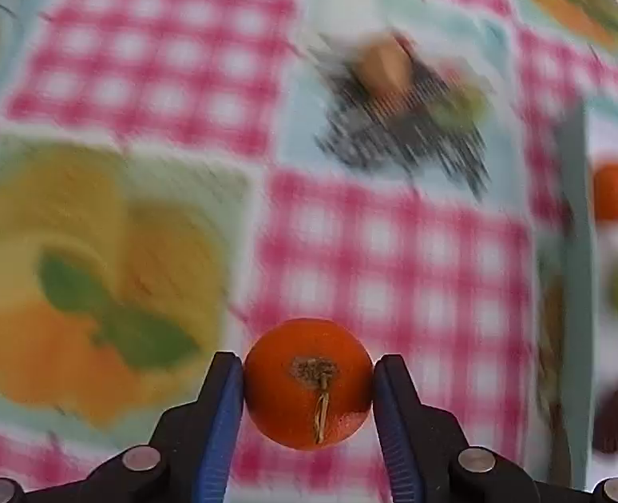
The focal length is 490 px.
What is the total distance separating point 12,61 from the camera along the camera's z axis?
0.615 ft

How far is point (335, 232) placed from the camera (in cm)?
19.4

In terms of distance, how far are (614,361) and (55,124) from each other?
27.7 centimetres

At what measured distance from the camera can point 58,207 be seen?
0.174m

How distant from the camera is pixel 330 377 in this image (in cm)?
12.0

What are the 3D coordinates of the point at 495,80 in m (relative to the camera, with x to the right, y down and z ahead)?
(0.099, -0.090, 0.236)

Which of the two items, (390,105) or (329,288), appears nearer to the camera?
(329,288)

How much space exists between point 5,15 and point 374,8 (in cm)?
19.3

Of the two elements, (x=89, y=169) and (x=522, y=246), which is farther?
(x=522, y=246)

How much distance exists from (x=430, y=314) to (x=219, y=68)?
5.50 inches

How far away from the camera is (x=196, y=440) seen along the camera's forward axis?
85 millimetres

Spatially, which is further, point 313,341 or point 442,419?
point 313,341

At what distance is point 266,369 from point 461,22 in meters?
0.217

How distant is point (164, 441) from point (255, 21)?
19.7 cm

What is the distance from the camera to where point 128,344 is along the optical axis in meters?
0.166

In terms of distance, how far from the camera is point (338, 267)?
0.623ft

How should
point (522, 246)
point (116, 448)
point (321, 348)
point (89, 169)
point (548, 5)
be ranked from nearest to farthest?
1. point (321, 348)
2. point (116, 448)
3. point (89, 169)
4. point (522, 246)
5. point (548, 5)

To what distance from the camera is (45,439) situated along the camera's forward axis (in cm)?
14.8

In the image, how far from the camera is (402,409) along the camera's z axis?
0.319ft

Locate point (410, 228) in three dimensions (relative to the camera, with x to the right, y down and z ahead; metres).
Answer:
(0.042, -0.009, 0.201)

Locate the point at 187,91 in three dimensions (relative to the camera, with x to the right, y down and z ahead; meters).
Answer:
(-0.053, -0.069, 0.200)

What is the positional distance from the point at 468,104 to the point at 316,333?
0.515 ft

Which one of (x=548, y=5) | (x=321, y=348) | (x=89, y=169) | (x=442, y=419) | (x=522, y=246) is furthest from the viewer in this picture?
(x=548, y=5)
